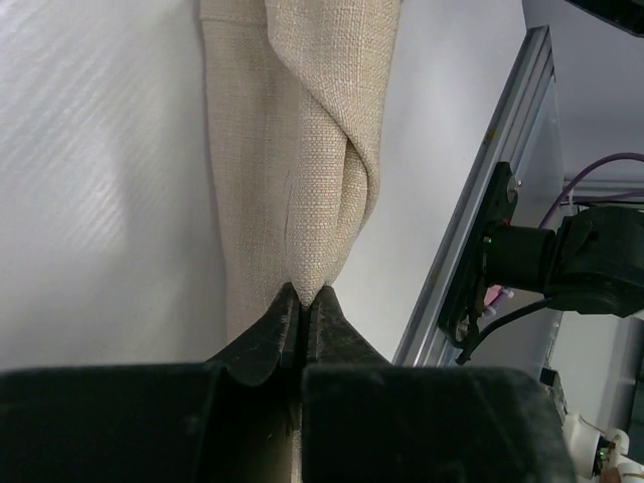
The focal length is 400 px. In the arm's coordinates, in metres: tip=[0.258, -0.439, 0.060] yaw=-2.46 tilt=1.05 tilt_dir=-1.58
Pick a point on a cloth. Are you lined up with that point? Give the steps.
Cloth: at (303, 151)
Spot straight below the gripper: (234, 272)
Gap right in the image ≈ -0.014 m, after correcting for the viewing angle (in raw pixels, the point is right of the landing spot)
Gap up in the image ≈ 0.049 m
Image right, in the arm's axes = (cos(yaw), sin(yaw)) = (cos(-2.46), sin(-2.46)) = (-0.777, -0.630)
Image up, in the arm's axes = (-sin(yaw), cos(yaw)) = (0.630, -0.777)
Move = gap right × image right + gap up × image up = -0.014 × (-0.777, -0.630) + 0.049 × (0.630, -0.777) = (0.042, -0.029) m
Goal = tip + move = (0.258, -0.439) + (0.042, -0.029) = (0.300, -0.468) m
Distance to move = √(0.042² + (-0.029)²) = 0.051 m
Lined up (within 0.02 m)? 0.051 ≥ 0.02, so no
